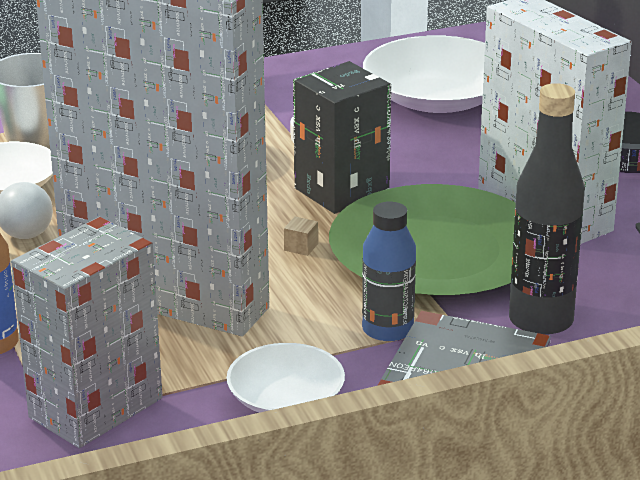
Can you tell how far the cube seen at column 301, row 236 is from the camera?
about 1.69 metres
Estimate depth: the bottle seen at column 548, row 222.
about 1.52 metres
how far the cube seen at column 301, row 236 from the spot at pixel column 113, row 102
about 0.27 metres
